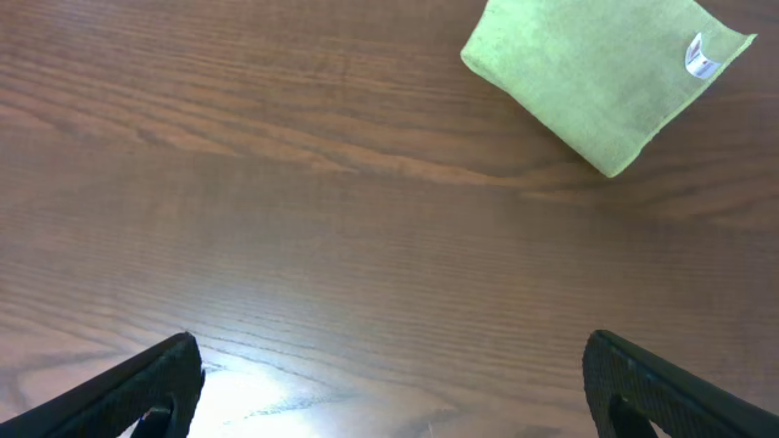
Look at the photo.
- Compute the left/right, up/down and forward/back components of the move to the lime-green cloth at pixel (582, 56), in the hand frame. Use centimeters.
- Expressed in the hand's own frame, the displacement to the lime-green cloth is 16.7 cm right, 5.7 cm up and 29.3 cm forward.
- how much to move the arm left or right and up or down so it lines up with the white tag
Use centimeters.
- Getting the TCP in line with the white tag takes 27.2 cm right and 4.8 cm up.
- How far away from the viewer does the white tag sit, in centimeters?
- The z-distance from the camera to the white tag is 33.9 cm.
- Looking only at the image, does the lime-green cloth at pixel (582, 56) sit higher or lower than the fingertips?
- In the image, the lime-green cloth at pixel (582, 56) appears higher than the fingertips.
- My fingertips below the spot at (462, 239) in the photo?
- Yes.
